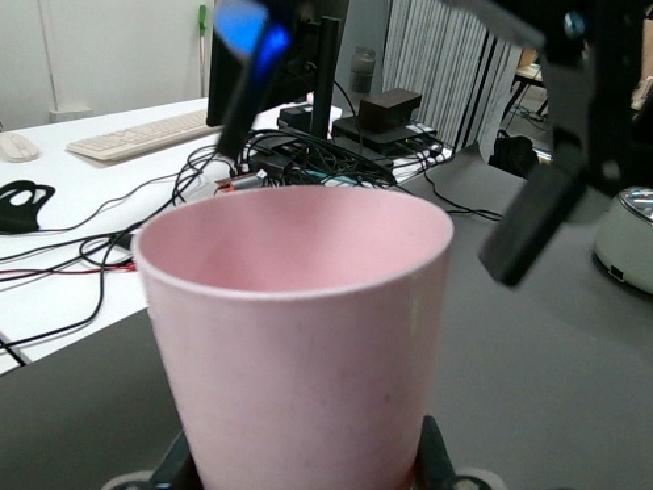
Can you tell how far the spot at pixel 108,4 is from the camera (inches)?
87.7
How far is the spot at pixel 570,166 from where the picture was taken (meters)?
0.177
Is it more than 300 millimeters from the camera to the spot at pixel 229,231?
no
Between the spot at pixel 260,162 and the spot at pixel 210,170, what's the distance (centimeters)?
10.9
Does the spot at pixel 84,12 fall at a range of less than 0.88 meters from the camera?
no
